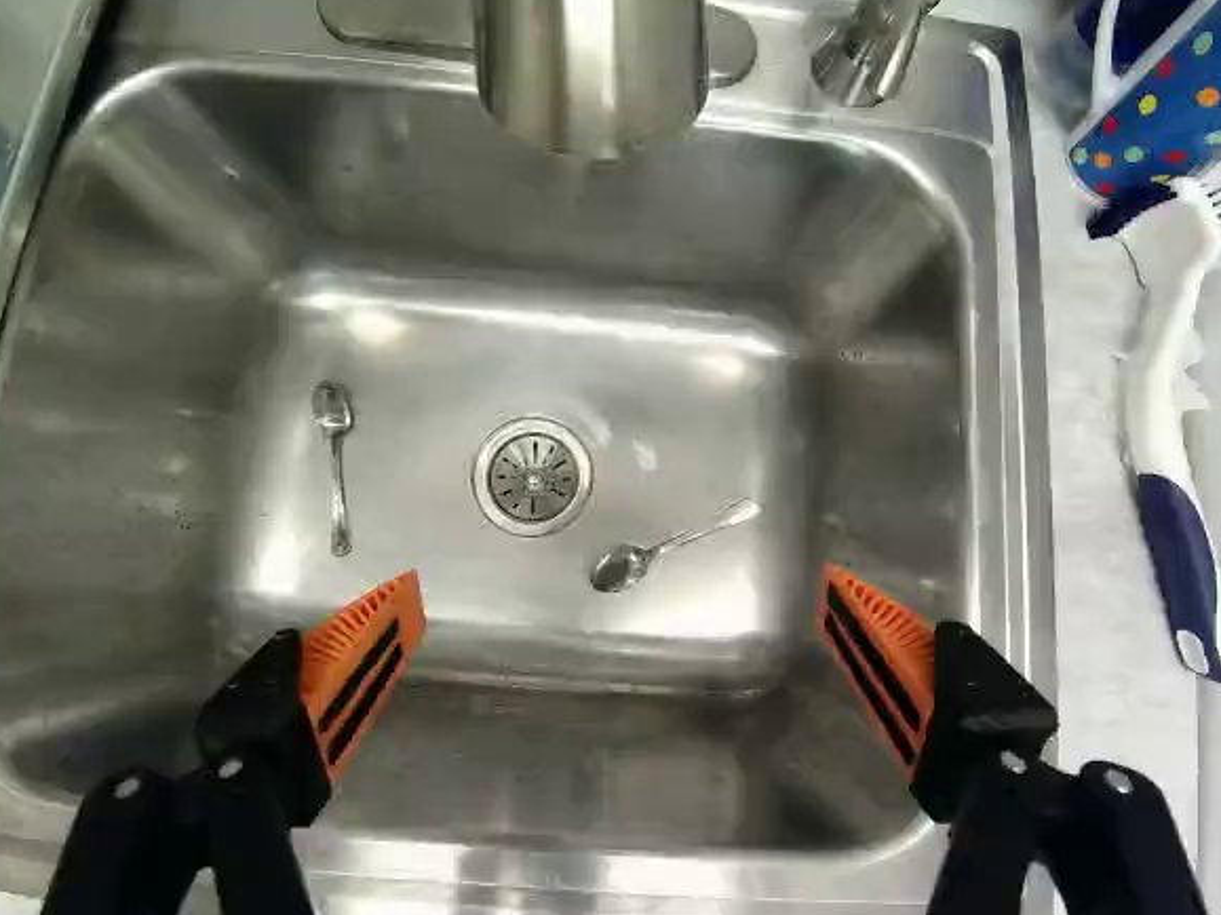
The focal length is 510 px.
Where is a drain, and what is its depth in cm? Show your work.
Pixel: (534, 471)
Edge pixels: (490, 436), (572, 518)
Size in the image = sqrt((572 - 490)**2 + (518 - 436)**2) = 116 px
True size ~ 11.2 cm
Depth = focal length * true size / size in the image = 510 * 11.2 / 116 = 49.2 cm
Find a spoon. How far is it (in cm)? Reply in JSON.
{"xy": [623, 566], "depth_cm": 47.7}
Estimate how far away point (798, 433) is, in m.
0.48
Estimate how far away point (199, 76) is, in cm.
29.1
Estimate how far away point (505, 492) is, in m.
0.48
